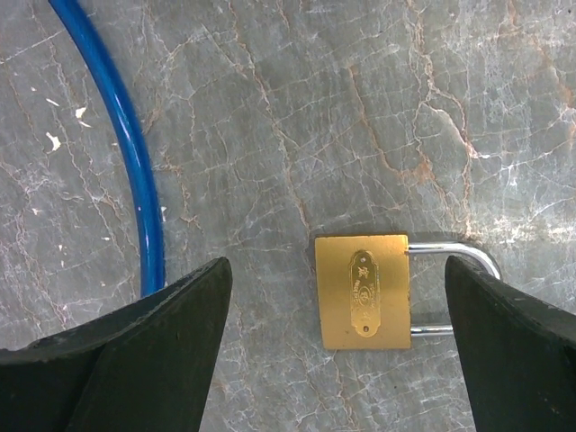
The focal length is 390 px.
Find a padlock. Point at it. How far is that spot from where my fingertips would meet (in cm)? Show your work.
Where the fingertips would meet: at (336, 266), depth ≈ 14.9 cm
Padlock: at (360, 261), depth ≈ 20.9 cm
Forward = object depth - fingertip depth = 20.9 - 14.9 = 6.0 cm
Right of the fingertips ≈ 1.2 cm
Down from the fingertips ≈ 0.5 cm
Straight-line distance = sqrt(forward^2 + right^2 + down^2) = sqrt(6.0^2 + 1.2^2 + 0.5^2) = 6.1 cm
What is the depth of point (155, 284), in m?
0.231
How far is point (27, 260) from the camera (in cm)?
24.6
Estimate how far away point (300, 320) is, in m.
0.235
